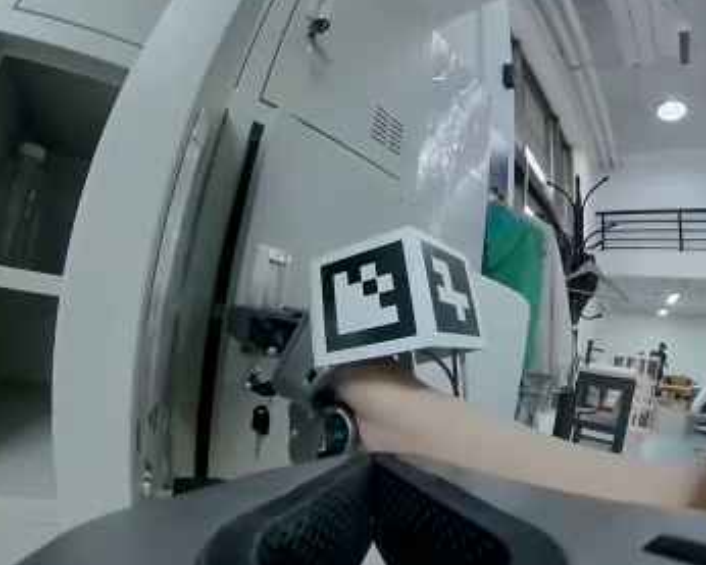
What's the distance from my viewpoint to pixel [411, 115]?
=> 514 millimetres
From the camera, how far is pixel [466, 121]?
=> 803 millimetres
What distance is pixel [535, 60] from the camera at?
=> 3312 millimetres
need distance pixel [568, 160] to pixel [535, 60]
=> 2303 millimetres
